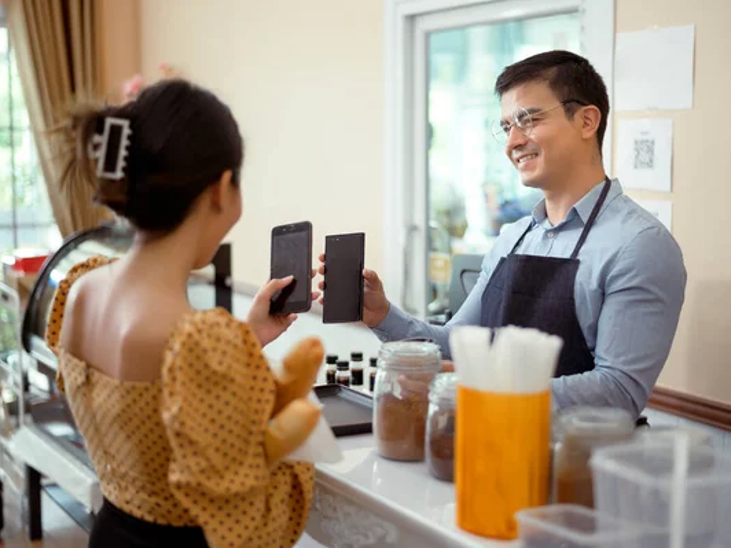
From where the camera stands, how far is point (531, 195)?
3.85 meters

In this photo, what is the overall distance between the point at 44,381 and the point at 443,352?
2.24m

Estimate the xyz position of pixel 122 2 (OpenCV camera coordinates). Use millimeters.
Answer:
(-1464, -1643, 6222)

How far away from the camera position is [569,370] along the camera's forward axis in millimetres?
2206

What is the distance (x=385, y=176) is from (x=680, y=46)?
165 cm

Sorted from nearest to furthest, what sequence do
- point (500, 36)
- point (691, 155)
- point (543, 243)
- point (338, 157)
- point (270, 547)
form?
point (270, 547) < point (543, 243) < point (691, 155) < point (500, 36) < point (338, 157)

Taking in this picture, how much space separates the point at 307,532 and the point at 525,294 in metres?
0.76

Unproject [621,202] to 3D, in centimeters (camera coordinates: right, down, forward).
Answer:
(58, -16, 231)

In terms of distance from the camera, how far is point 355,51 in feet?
14.8

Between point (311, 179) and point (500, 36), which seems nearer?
point (500, 36)

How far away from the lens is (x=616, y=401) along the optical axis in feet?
6.81

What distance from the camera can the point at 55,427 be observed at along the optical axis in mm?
4163

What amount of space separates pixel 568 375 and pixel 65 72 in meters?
4.54

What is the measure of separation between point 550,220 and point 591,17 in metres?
1.16

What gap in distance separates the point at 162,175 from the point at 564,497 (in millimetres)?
789

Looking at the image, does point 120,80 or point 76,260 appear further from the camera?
point 120,80

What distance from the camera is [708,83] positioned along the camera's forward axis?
2.95m

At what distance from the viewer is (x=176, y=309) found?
1.63m

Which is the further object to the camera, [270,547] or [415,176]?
[415,176]

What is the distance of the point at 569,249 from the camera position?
2.33 m

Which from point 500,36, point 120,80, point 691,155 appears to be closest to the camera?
point 691,155

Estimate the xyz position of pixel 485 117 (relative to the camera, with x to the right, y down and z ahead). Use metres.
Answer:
(0.47, -0.62, 4.04)

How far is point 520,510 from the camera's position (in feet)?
4.88
